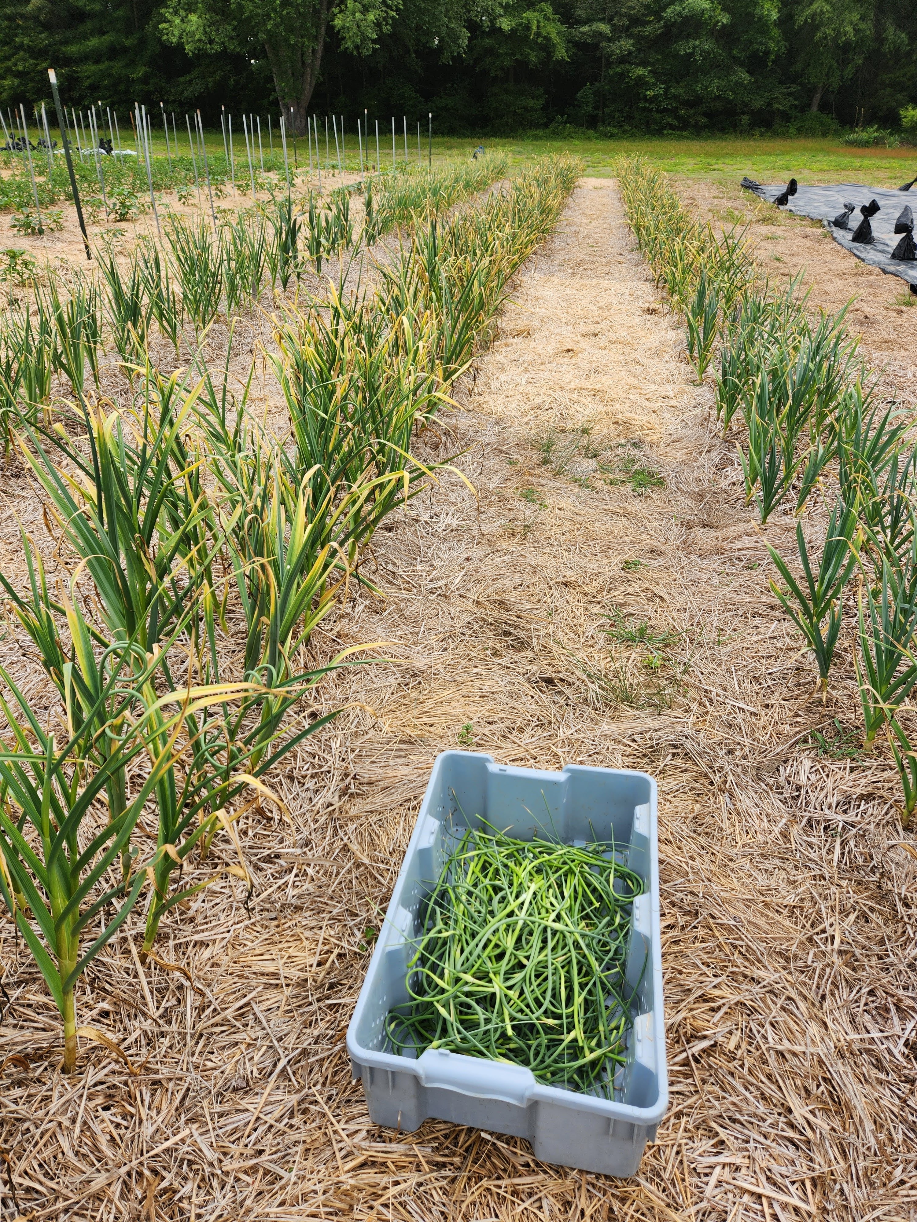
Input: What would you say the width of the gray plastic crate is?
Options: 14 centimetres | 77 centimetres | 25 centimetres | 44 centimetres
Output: 44 centimetres
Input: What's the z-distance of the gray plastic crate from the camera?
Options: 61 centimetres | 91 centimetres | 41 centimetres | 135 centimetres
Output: 135 centimetres
